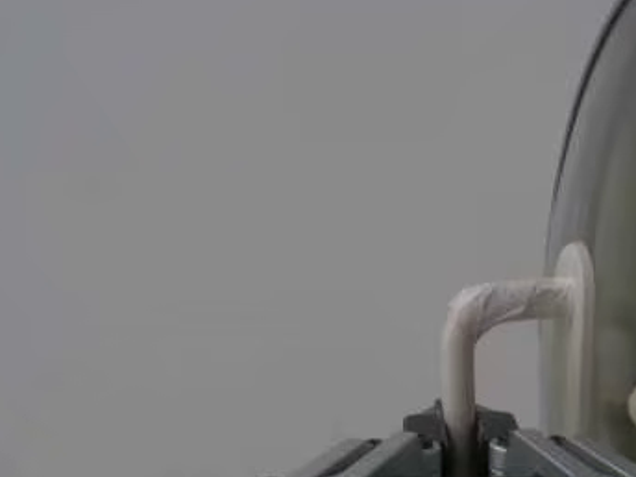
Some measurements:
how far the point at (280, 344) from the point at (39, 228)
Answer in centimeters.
roughly 24.0 centimeters

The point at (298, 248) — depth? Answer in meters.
It's about 0.550 meters away.

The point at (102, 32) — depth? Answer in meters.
The point at (102, 32) sits about 0.616 meters away.

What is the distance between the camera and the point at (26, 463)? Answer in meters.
The point at (26, 463) sits about 0.550 meters away.

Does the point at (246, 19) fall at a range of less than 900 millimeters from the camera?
Yes

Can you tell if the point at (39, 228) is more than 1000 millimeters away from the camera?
No

